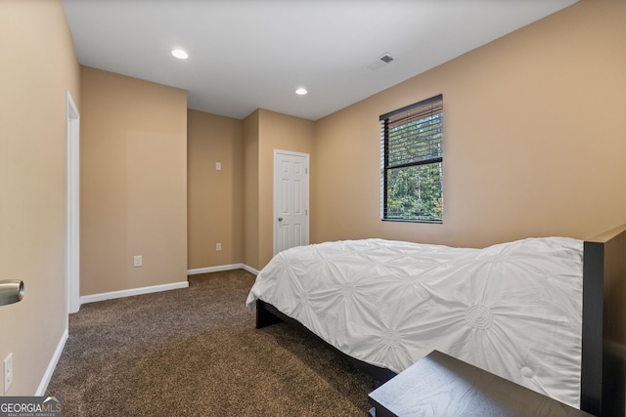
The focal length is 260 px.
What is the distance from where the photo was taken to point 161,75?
10.2ft

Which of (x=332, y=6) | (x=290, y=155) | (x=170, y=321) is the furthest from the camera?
(x=290, y=155)

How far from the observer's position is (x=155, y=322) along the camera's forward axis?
242cm

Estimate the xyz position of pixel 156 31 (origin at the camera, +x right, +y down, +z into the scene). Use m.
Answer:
(-1.39, -1.57, 2.33)

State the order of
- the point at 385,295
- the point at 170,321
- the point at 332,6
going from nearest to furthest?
the point at 385,295 < the point at 332,6 < the point at 170,321

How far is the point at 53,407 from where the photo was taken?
3.70 feet

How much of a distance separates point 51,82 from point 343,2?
2.11m

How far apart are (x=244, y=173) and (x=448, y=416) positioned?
444cm

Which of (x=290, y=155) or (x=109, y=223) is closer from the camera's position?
(x=109, y=223)

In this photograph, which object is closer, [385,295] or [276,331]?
[385,295]

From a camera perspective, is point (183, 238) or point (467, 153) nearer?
point (467, 153)

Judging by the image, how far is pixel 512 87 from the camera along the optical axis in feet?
7.52

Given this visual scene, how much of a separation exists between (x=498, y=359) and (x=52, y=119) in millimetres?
2828

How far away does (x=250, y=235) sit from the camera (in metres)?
4.34

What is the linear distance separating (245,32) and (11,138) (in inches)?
73.5

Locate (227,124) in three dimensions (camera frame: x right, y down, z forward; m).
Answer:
(-1.48, -1.45, 4.54)

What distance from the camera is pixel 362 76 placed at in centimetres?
310

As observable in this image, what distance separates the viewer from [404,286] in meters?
1.36

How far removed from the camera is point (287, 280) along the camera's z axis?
79.7 inches

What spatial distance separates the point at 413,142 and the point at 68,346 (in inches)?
148

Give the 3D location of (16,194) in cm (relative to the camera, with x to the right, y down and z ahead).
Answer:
(-134, -6, 118)

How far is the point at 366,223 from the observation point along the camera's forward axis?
12.1 ft

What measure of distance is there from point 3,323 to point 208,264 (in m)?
3.39
